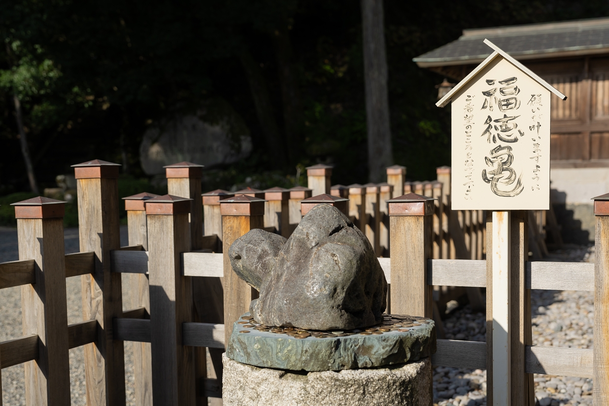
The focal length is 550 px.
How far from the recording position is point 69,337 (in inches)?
113

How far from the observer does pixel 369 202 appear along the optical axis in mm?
4770

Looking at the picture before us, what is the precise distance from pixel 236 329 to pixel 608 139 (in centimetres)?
1012

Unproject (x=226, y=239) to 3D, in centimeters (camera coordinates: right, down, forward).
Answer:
(-40, 18, 277)

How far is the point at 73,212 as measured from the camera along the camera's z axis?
12922mm

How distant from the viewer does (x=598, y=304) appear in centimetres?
235

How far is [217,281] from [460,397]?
2028mm

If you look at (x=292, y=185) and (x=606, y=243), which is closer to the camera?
(x=606, y=243)

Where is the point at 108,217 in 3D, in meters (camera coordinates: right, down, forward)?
(-1.10, 0.08, 3.08)

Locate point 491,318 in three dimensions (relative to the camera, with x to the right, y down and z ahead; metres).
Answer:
(0.87, 0.54, 2.56)

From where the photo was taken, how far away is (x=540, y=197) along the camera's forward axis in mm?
2465

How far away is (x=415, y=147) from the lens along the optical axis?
14938mm

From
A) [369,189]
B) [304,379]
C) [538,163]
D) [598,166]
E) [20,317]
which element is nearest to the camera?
[304,379]

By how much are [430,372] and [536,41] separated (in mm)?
10029

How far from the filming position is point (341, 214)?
2.24 metres

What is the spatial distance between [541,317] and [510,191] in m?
3.86

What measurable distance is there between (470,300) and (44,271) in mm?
4714

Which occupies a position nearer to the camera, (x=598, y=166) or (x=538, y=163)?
(x=538, y=163)

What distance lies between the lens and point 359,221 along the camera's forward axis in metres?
4.37

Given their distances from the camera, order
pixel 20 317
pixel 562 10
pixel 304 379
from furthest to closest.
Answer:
pixel 562 10 > pixel 20 317 > pixel 304 379

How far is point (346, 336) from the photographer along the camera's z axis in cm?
202

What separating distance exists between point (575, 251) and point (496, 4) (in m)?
11.0

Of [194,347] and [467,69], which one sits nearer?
[194,347]
